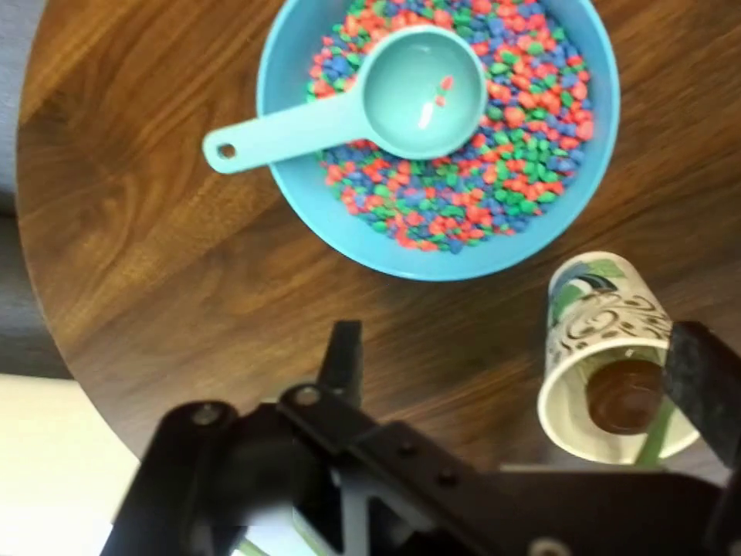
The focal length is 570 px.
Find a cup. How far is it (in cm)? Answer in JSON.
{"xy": [608, 329], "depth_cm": 29.0}
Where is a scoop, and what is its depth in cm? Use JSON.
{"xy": [389, 113], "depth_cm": 28.9}
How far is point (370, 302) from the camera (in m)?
0.421
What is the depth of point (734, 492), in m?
0.080
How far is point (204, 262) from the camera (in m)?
0.418
